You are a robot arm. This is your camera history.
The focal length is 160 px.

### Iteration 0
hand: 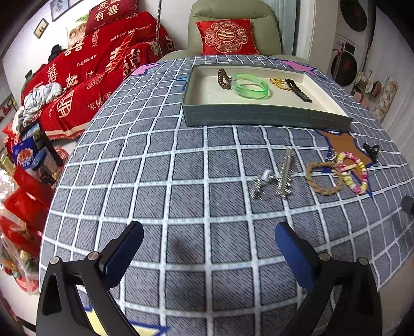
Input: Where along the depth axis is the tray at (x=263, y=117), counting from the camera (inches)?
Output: In camera coordinates, the tray at (x=263, y=117) has a depth of 7.9 inches.
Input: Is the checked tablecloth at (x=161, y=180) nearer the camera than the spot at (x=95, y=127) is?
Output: Yes
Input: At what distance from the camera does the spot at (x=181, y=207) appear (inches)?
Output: In camera coordinates, the spot at (x=181, y=207) has a depth of 5.9 inches.

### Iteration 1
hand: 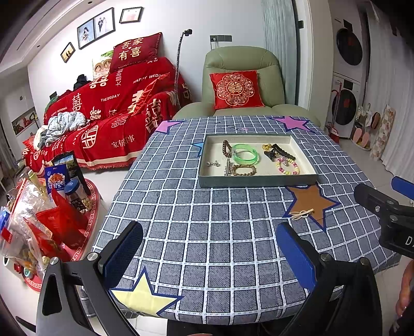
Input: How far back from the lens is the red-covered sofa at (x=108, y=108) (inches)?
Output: The distance between the lens and the red-covered sofa at (x=108, y=108) is 58.9 inches.
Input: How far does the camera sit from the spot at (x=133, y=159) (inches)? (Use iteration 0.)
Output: The spot at (x=133, y=159) lies at roughly 7.5 inches from the camera.
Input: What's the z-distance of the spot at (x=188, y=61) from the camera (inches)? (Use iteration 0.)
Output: From the lens, the spot at (x=188, y=61) is about 17.9 inches away.
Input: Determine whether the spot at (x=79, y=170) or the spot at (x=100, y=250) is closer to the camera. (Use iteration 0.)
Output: For the spot at (x=79, y=170) versus the spot at (x=100, y=250), closer to the camera is the spot at (x=100, y=250).
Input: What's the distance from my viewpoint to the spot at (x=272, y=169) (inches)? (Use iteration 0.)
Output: The range from the camera to the spot at (x=272, y=169) is 6.6 inches.
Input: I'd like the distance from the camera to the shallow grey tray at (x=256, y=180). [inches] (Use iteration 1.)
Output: From the lens, the shallow grey tray at (x=256, y=180) is about 13.4 inches away.
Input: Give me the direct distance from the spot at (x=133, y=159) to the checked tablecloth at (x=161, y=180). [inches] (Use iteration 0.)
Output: The distance from the spot at (x=133, y=159) to the checked tablecloth at (x=161, y=180) is 2.3 inches.
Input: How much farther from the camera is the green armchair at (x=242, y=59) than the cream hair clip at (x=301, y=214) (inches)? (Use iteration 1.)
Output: Compared with the cream hair clip at (x=301, y=214), the green armchair at (x=242, y=59) is farther from the lens by 35.0 inches.
